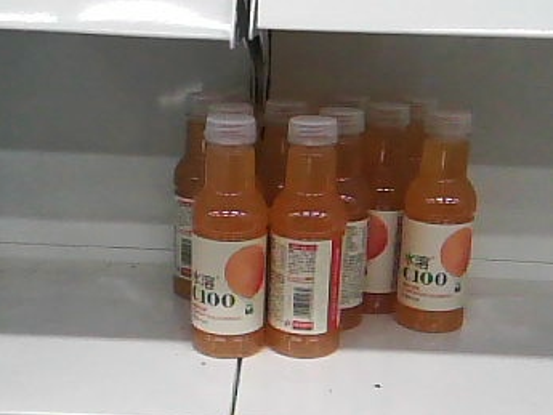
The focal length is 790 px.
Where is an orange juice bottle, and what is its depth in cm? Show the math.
Position in the image: (308, 212)
Endpoints: (303, 358), (310, 116)
Apparent size = √((310 - 303)² + (358 - 116)²) = 242 px
Real size ≈ 19.7 cm
Distance = focal length · real size / apparent size = 790 · 19.7 / 242 = 64.3 cm
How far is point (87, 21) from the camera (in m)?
0.46
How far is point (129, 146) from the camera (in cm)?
83.8
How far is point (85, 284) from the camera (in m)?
0.81
